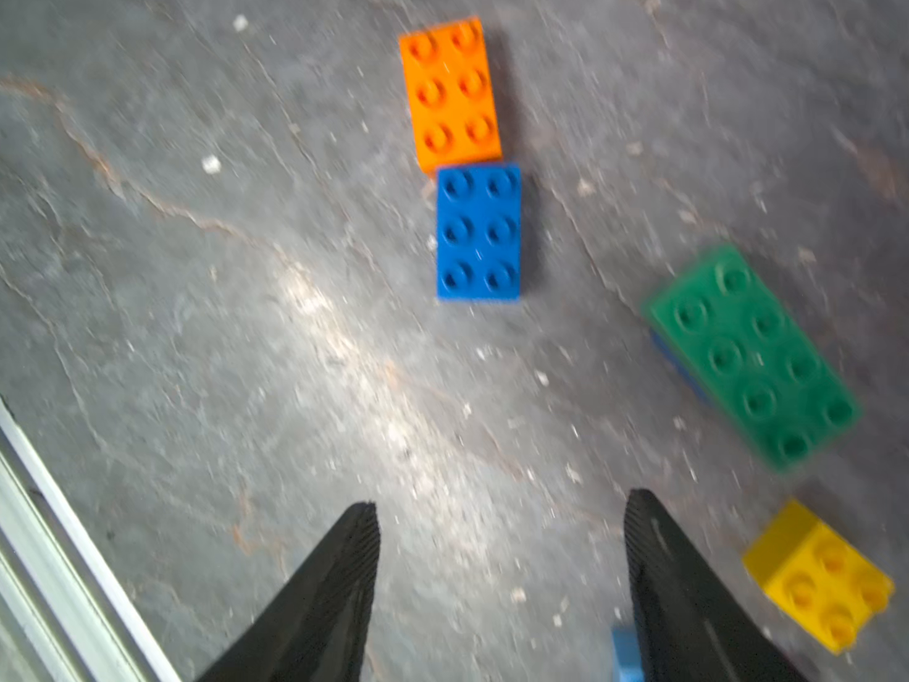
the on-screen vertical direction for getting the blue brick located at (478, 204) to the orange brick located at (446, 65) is up
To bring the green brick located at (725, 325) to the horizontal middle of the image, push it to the left.
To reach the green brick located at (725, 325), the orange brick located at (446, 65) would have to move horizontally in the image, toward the right.
